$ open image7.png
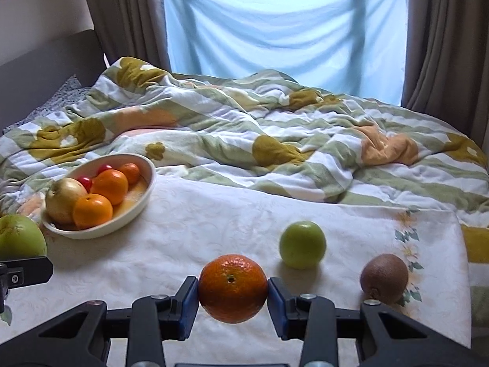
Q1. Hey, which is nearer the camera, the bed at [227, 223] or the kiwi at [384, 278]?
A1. The kiwi

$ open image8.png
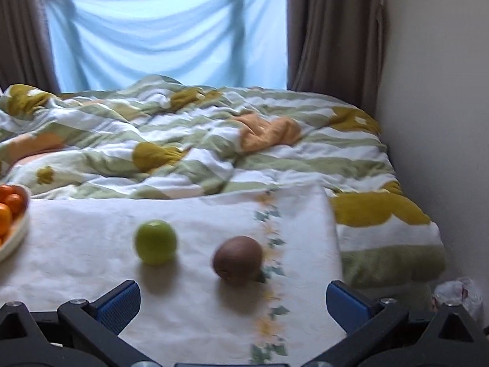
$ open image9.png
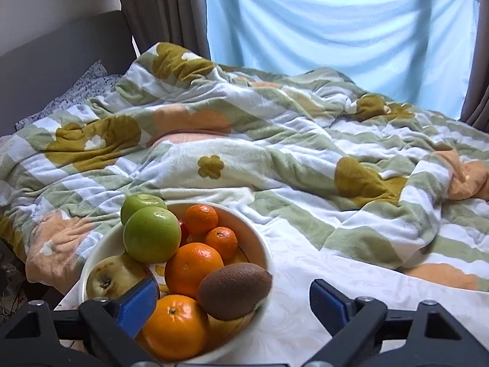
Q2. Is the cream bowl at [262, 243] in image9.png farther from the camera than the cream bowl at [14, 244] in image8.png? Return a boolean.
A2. False

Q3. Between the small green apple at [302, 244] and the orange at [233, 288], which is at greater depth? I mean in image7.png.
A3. The small green apple

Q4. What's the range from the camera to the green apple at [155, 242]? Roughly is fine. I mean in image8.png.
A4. 32 cm

